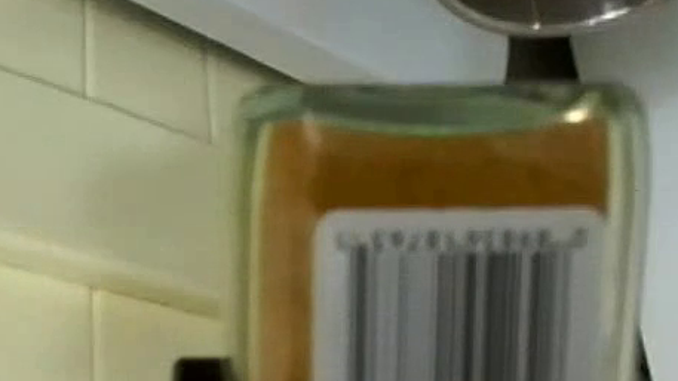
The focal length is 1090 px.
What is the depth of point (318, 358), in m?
0.138
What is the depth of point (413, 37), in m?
0.700
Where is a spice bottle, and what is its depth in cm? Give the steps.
Pixel: (444, 218)
Endpoints: (240, 363), (632, 380)
Size in the image = √((632 − 240)² + (380 − 363)²) = 392 px
Real size ≈ 5.0 cm
Depth = focal length × real size ÷ size in the image = 1090 × 5.0 ÷ 392 = 13.9 cm
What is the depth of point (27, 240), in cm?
50.2
